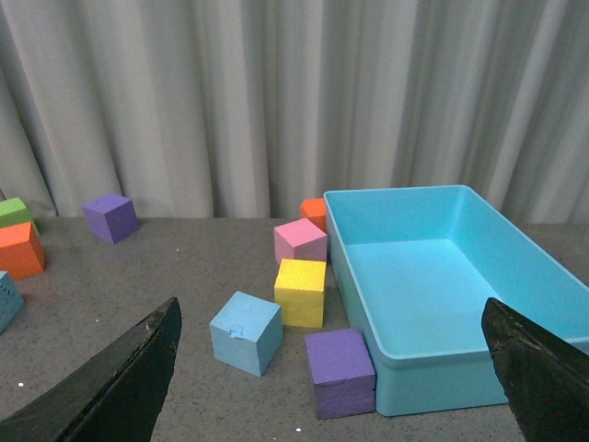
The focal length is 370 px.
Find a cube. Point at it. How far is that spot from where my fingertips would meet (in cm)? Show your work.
Where the fingertips would meet: pixel (323, 307), depth ≈ 10.0 cm
Cube: pixel (246, 329), depth ≈ 39.4 cm
Forward = object depth − fingertip depth = 39.4 − 10.0 = 29.4 cm
Right of the fingertips ≈ -6.0 cm
Down from the fingertips ≈ 8.9 cm
Total distance = √(forward² + right² + down²) = √(29.4² + (-6.0)² + 8.9²) = 31.3 cm
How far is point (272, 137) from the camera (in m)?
0.68
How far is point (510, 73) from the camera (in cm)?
61.1
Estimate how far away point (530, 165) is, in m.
0.69
